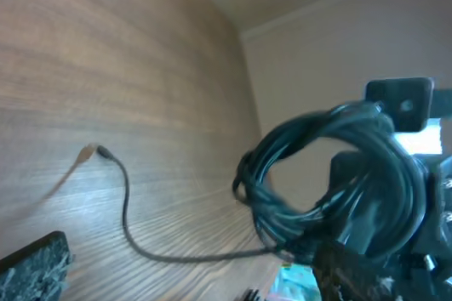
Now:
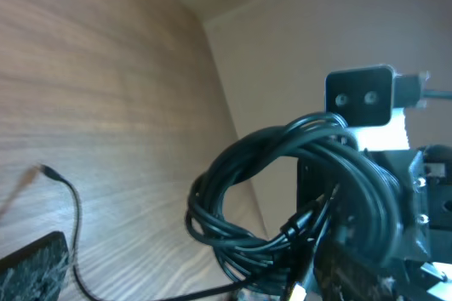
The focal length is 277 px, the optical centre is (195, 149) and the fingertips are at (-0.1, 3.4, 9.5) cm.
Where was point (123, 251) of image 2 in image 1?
[157, 235]
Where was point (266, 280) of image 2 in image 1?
[297, 248]
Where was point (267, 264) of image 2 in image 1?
[300, 233]
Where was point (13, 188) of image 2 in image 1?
[73, 163]
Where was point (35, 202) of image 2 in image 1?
[88, 179]
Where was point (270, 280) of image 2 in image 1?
[300, 248]
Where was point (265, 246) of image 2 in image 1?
[300, 216]
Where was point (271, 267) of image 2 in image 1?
[303, 237]
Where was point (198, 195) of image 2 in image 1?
[248, 165]
